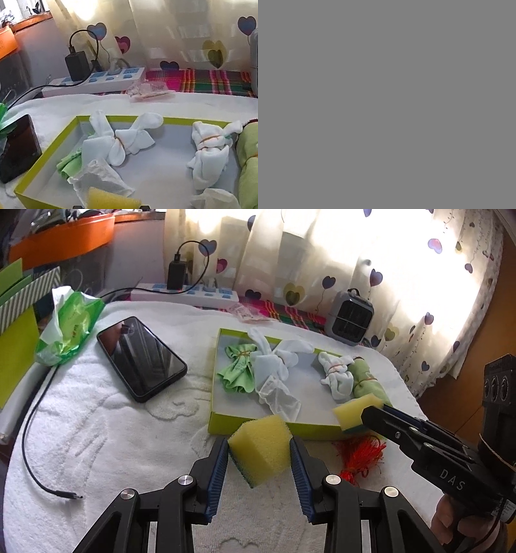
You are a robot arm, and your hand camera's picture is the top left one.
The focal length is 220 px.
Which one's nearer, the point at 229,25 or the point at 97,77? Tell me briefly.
The point at 229,25, by the look of it.
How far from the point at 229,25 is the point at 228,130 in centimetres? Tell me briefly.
Close to 32.0 cm.
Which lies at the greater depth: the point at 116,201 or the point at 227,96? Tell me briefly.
the point at 227,96
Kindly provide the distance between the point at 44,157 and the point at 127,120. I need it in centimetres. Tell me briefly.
Close to 11.4 cm.
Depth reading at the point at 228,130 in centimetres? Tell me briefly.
The camera is 22.0 cm from the point at 228,130.
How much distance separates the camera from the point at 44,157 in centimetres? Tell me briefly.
I'd say 24.8 cm.
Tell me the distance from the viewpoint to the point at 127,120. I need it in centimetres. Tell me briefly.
Around 28.8 cm.
